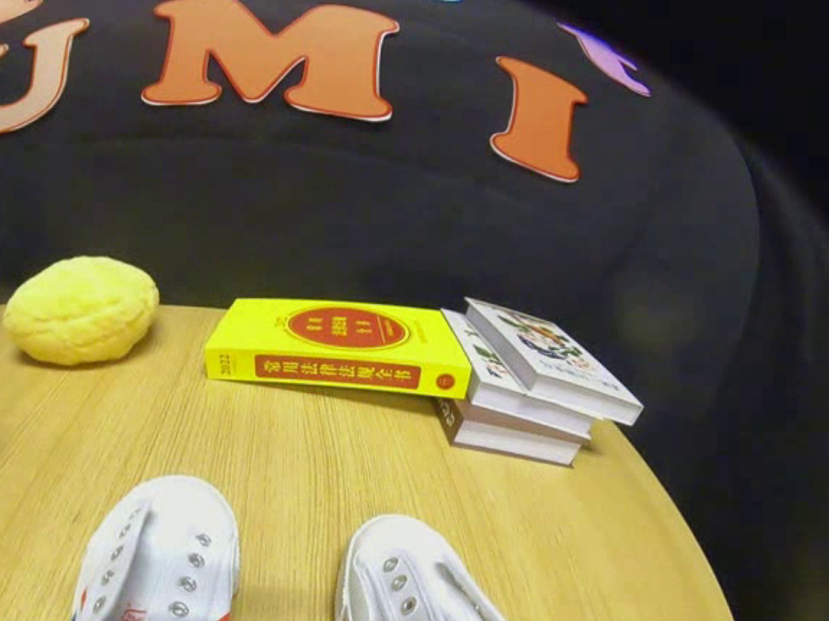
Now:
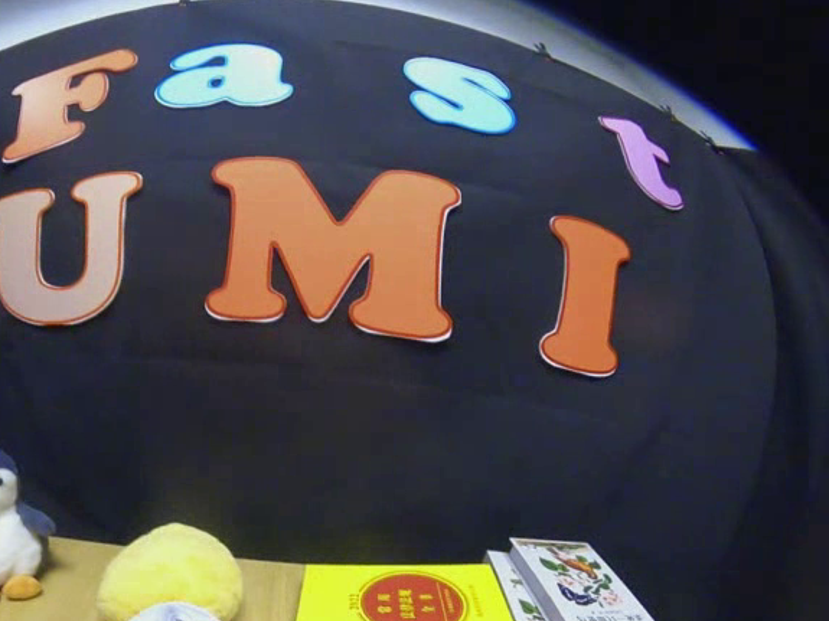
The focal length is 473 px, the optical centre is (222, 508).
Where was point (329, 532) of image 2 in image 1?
[271, 298]
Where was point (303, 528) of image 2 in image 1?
[243, 293]
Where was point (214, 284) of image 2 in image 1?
[150, 81]
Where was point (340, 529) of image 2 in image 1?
[283, 295]
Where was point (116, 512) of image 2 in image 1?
hidden
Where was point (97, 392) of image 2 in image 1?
[36, 181]
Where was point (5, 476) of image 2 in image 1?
out of view
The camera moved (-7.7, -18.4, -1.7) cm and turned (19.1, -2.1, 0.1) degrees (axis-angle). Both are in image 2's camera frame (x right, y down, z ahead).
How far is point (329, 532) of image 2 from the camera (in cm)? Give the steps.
Same point in image 1: (271, 298)
Lens distortion: too large to triangulate
Depth by eye ≈ 77.6 cm
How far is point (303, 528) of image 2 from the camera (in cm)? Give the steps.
Same point in image 1: (243, 293)
Lens distortion: too large to triangulate
Depth by eye ≈ 78.3 cm
